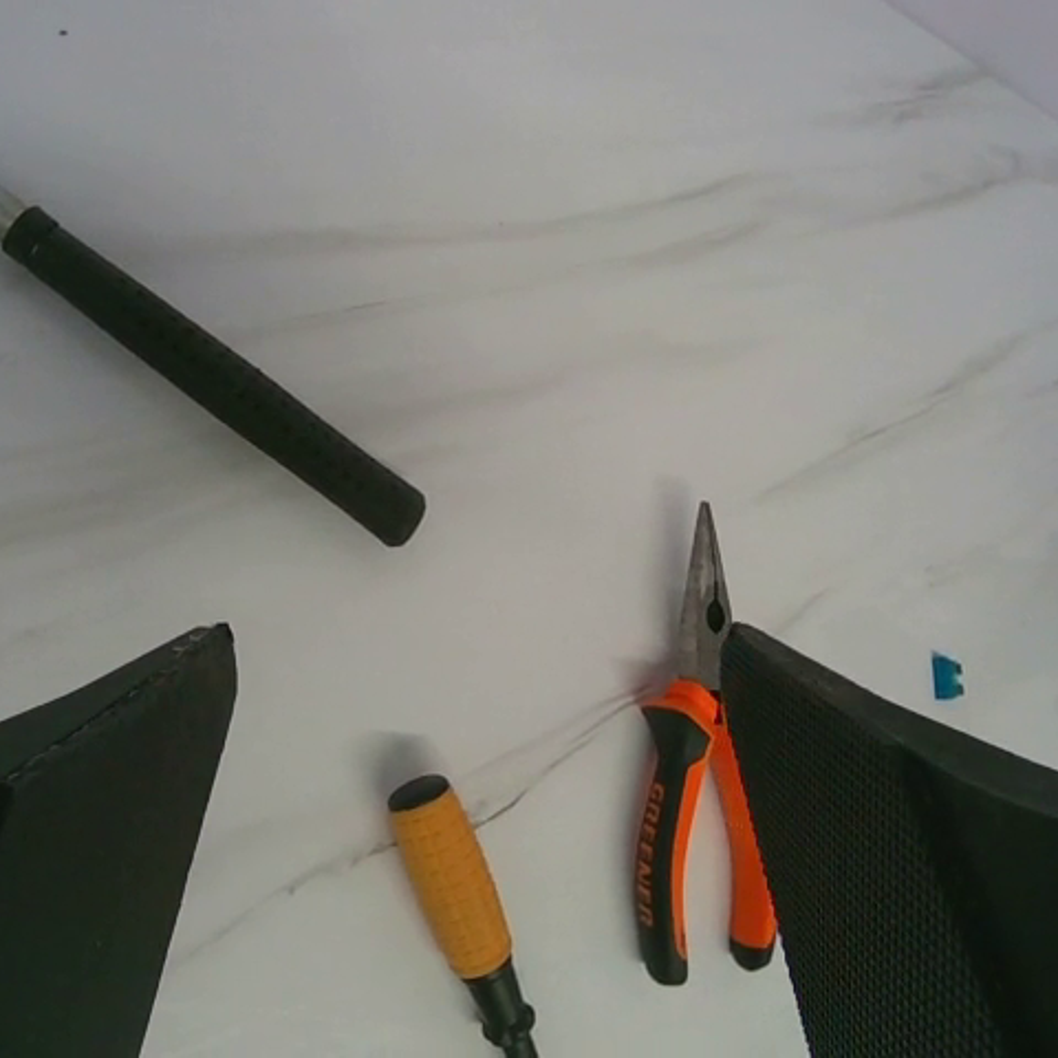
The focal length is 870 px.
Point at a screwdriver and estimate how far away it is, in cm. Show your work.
Pixel: (439, 847)
Endpoints: (436, 933), (501, 907)
Apparent span = √((501 − 436)² + (933 − 907)²) = 70 px
Actual span ≈ 2.0 cm
Depth = focal length × actual span ÷ apparent span = 870 × 2.0 ÷ 70 = 24.9 cm
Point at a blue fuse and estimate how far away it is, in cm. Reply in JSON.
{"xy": [948, 671], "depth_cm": 38.3}
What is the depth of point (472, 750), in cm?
27.0
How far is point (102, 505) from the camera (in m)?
0.231
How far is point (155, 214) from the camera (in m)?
0.251
